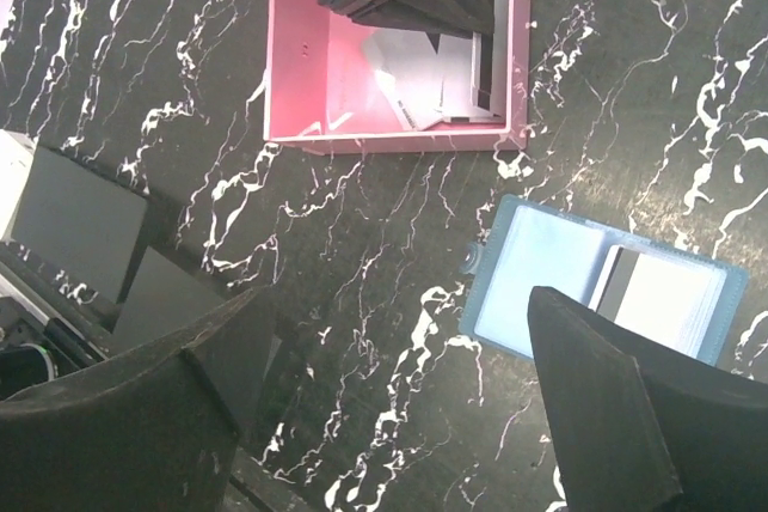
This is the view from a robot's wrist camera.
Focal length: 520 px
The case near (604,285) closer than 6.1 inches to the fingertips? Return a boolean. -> false
